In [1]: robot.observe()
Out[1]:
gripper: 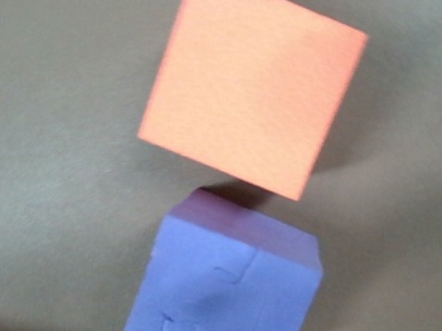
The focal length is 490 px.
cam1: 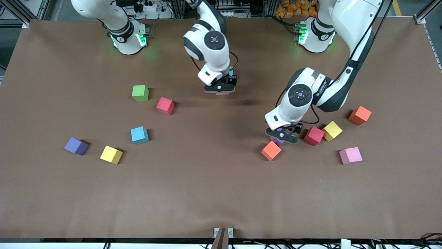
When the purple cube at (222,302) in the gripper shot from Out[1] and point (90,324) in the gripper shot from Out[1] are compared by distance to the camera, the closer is the purple cube at (222,302) in the gripper shot from Out[1].
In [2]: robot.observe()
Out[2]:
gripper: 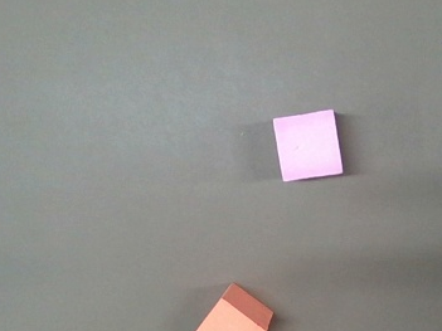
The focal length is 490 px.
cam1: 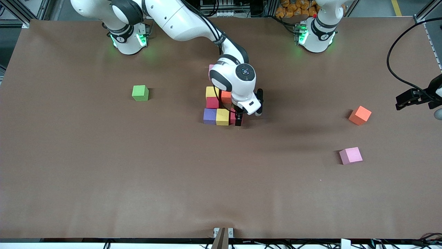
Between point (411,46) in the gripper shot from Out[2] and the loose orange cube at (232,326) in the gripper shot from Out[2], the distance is 35 cm.
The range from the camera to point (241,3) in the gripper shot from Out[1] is 17 cm.
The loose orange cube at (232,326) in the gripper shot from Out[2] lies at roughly 50 cm from the camera.
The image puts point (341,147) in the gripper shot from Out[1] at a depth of 22 cm.
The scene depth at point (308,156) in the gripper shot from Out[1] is 17 cm.
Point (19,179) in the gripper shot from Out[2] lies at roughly 61 cm from the camera.
